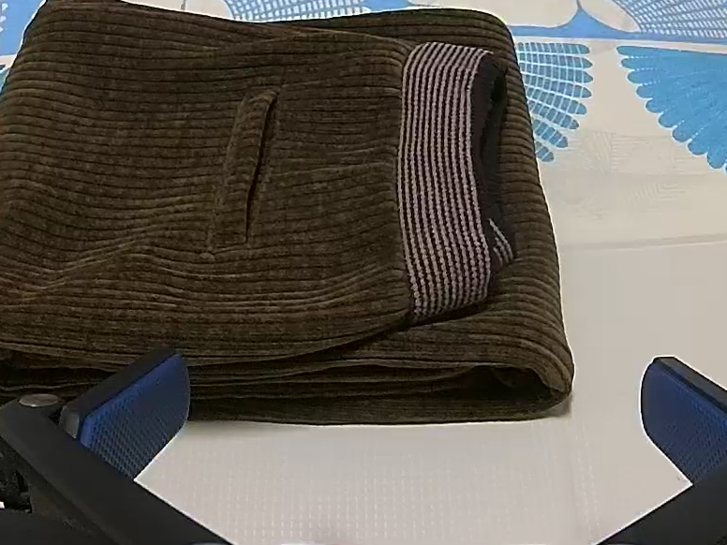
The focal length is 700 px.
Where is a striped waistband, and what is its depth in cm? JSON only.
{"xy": [445, 166], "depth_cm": 31.4}
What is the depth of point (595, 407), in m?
0.314
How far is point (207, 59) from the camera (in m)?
0.368
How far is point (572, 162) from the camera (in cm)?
41.5
